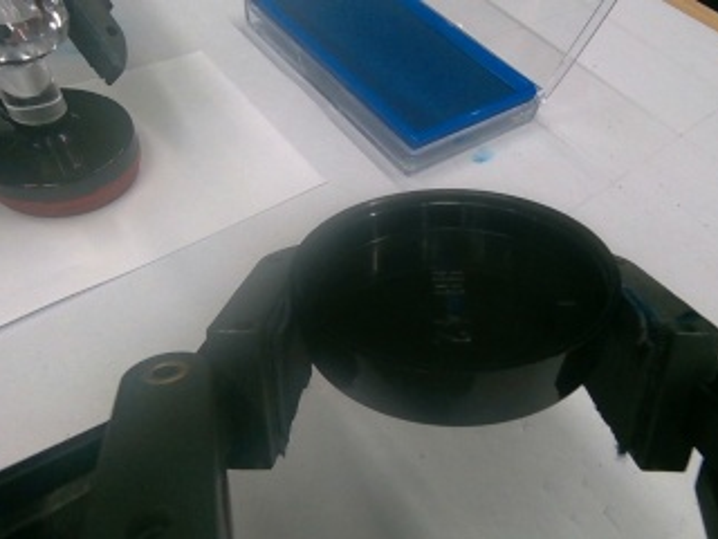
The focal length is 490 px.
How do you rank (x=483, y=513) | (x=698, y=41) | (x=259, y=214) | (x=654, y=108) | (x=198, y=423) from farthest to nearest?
1. (x=698, y=41)
2. (x=654, y=108)
3. (x=259, y=214)
4. (x=483, y=513)
5. (x=198, y=423)

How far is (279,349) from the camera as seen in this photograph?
7.7 centimetres

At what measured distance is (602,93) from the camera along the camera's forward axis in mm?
267

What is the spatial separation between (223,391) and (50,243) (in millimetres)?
132

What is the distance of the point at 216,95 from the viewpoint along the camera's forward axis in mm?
226

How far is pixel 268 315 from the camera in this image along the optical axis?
76mm

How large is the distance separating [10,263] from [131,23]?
0.149m

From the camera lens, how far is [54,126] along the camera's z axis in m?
0.166

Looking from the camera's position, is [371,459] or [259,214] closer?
[371,459]

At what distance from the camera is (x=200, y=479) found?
0.051 metres

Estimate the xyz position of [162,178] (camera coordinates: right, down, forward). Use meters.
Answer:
(-0.074, -0.035, 0.192)

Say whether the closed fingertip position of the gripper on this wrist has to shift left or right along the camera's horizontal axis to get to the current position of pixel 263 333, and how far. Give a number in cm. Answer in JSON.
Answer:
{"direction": "left", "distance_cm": 3.2}

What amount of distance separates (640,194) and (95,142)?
22.6 cm

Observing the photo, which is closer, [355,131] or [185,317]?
[185,317]

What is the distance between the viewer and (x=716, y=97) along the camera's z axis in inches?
11.06

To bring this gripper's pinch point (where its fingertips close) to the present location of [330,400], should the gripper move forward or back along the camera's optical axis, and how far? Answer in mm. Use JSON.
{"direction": "forward", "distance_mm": 35}

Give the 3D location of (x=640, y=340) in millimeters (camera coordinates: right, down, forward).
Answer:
(44, 11, 73)

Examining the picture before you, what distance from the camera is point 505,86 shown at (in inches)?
9.11

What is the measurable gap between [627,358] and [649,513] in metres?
0.090

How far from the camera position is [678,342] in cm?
6.7

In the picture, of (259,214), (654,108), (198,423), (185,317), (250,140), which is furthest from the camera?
(654,108)

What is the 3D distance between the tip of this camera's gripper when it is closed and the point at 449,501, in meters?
0.061

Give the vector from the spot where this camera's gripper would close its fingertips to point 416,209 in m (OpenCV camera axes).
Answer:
(-0.005, -0.020, 0.000)

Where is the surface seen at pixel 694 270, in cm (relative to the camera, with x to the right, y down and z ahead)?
(14.1, 0.0, 19.4)

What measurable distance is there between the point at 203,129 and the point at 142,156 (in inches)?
1.08

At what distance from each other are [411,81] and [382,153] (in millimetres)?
40

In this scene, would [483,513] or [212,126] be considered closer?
[483,513]
